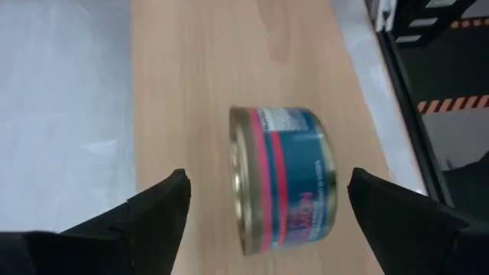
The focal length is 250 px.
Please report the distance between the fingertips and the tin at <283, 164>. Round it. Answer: ~1 cm.
